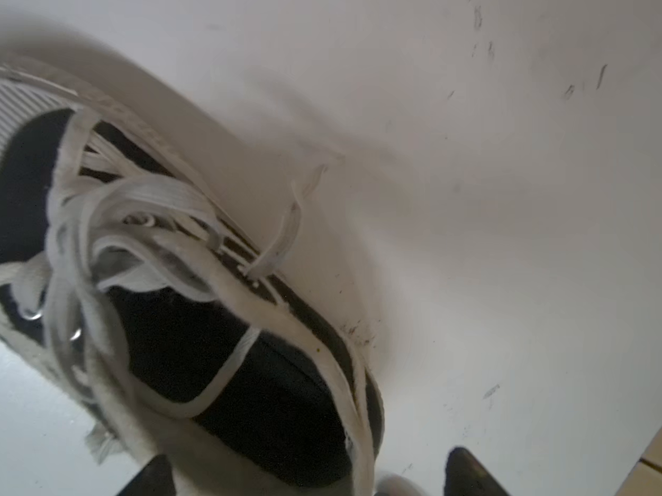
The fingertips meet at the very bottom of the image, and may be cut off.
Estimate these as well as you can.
Question: What's the remaining forward stroke to the shoe at pixel (10, 180) in centimetres? A rough figure will do.
Answer: 7 cm.

Question: up or down in the picture so the gripper points at the shoe at pixel (10, 180)
Answer: Up.

Question: is the shoe at pixel (10, 180) on the gripper's right side
Answer: No.

